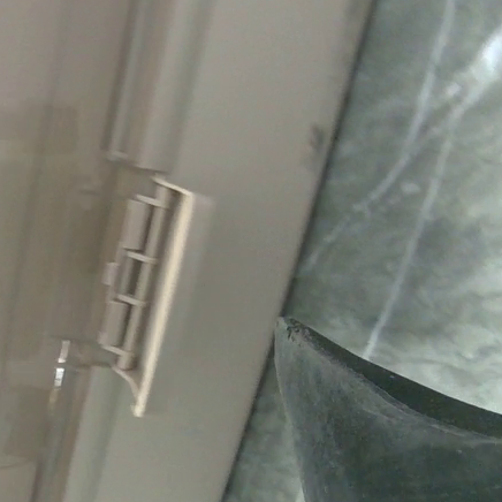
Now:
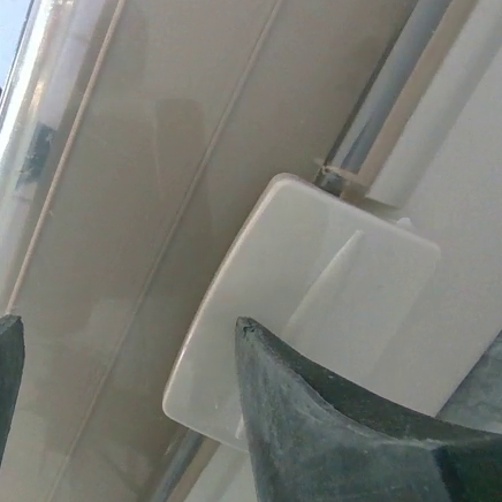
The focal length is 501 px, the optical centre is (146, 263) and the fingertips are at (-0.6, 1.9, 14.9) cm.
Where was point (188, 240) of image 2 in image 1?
[37, 236]
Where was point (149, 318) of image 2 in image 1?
[24, 321]
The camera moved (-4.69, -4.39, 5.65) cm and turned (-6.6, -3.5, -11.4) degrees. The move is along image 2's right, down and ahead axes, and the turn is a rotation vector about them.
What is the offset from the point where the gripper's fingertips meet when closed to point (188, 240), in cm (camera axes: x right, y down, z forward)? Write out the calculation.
Match in image 1: (37, 236)
Lens distortion: small
Without the rotation = (37, 236) rotated by (6.6, 3.5, 11.4) degrees = (80, 160)
Disparity in x = 80 - 188 = -108 px
Pixels from centre = 80 - 146 = -66 px
Depth = (focal length * move right - pixels from centre * move ahead) / disparity = (501 * (-4.69) - (-66) * 5.65) / (-108) = (-2349.69 - (-372.9)) / (-108) = -1976.79 / (-108) = 18.3 cm
Right of the camera = (x - centre x) * depth / focal length = (188 - 146) * 18.3 / 501 = 1.5 cm
Down from the camera = (y - centre y) * depth / focal length = (240 - 263) * 18.3 / 501 = -0.8 cm
From the fingertips = (right, down, depth) - fingertips = (1.5, -0.8, 18.3) - (-0.6, 1.9, 14.9) = (2.1, -2.7, 3.4) cm
Would closing now pinch that exact spot? no
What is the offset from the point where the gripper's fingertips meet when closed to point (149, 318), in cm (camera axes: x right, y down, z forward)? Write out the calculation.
Match in image 1: (24, 321)
Lens distortion: small
Without the rotation = (24, 321) rotated by (6.6, 3.5, 11.4) degrees = (53, 241)
Disparity in x = 53 - 149 = -96 px
Pixels from centre = 53 - 146 = -93 px
Depth = (focal length * move right - pixels from centre * move ahead) / disparity = (501 * (-4.69) - (-93) * 5.65) / (-96) = (-2349.69 - (-525.45)) / (-96) = -1824.24 / (-96) = 19.0 cm
Right of the camera = (x - centre x) * depth / focal length = (149 - 146) * 19.0 / 501 = 0.1 cm
Down from the camera = (y - centre y) * depth / focal length = (318 - 263) * 19.0 / 501 = 2.1 cm
From the fingertips = (right, down, depth) - fingertips = (0.1, 2.1, 19.0) - (-0.6, 1.9, 14.9) = (0.7, 0.2, 4.1) cm
Would closing now pinch that exact spot? no
